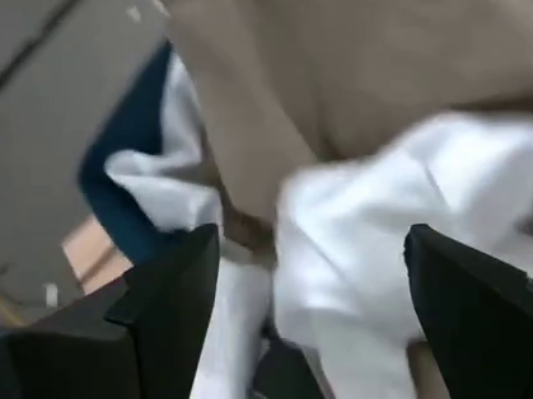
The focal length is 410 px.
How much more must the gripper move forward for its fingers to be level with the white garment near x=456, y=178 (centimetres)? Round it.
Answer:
5cm
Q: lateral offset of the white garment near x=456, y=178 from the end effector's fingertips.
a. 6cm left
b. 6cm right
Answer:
b
